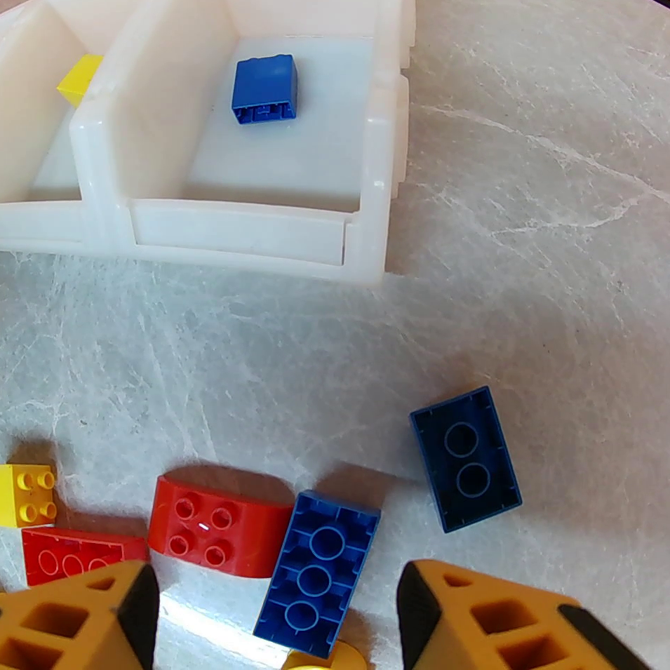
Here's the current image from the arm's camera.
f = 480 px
In the image, the sideways direction away from the upturned blue lego at [318, 572] for the gripper is left.
Answer: to be horizontally centred in the photo, the dark blue lego at [465, 457] moves left.
If the robot picked up the dark blue lego at [465, 457], it would carry it to the red arch by moving it to the left in the frame.
The way the upturned blue lego at [318, 572] must go, vertically in the frame, to land at the dark blue lego at [465, 457] is up.
